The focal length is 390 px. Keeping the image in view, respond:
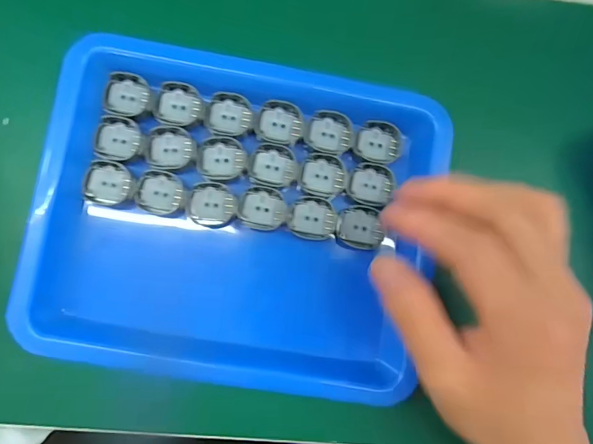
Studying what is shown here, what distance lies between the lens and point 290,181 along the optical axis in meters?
0.231

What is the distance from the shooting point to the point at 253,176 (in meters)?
0.230

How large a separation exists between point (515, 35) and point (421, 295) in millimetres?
245

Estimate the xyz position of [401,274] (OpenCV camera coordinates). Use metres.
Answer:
(0.046, 0.023, 0.171)

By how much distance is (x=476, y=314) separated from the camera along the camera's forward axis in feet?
0.503

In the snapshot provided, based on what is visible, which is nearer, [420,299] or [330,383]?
[420,299]

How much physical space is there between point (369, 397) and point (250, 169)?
0.470 ft

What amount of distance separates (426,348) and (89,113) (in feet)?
0.697

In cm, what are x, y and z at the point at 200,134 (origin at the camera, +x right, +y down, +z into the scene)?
(-5.6, -5.1, 22.8)

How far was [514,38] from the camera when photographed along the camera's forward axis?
299 mm

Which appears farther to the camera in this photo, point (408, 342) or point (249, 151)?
point (249, 151)

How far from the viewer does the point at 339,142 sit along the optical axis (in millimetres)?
234

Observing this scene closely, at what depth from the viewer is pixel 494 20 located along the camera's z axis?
0.999 feet

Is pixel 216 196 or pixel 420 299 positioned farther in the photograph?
pixel 216 196

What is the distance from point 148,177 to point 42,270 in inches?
2.86

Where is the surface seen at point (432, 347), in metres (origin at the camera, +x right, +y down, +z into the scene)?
(0.056, 0.052, 0.162)

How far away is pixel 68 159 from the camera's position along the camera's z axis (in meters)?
0.211

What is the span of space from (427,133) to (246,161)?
106 millimetres

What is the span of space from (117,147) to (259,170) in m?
0.083

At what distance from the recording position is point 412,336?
0.548ft

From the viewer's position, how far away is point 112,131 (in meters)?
0.224
